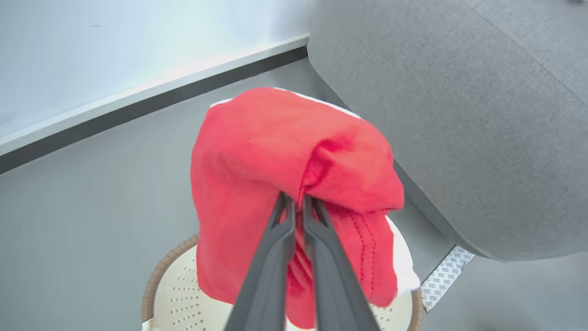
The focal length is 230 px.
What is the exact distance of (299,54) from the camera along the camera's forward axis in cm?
61.9

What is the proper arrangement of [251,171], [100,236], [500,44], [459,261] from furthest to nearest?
[459,261] → [100,236] → [500,44] → [251,171]

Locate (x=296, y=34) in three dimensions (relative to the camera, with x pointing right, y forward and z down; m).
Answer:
(0.005, 0.569, -0.363)

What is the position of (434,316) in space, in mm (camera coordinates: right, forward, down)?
(265, 410, 266)

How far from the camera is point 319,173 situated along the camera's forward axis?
0.095 m

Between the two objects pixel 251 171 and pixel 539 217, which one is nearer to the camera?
pixel 251 171

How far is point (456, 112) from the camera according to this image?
11.19 inches

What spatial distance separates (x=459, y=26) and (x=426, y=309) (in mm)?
456

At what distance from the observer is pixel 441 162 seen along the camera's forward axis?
0.331m

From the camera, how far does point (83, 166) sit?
421 millimetres

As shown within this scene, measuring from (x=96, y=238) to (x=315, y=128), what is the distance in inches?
18.31

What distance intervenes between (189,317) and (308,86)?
55.3 cm

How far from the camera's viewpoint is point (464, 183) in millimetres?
317

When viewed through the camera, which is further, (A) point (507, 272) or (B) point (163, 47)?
(A) point (507, 272)

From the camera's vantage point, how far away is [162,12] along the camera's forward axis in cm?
36.3

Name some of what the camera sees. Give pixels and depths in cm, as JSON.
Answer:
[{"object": "basket", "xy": [170, 285], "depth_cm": 25.7}, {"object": "red garment", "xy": [257, 151], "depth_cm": 9.4}]

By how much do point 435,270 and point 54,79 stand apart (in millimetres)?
771

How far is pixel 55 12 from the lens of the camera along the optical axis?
0.281 metres
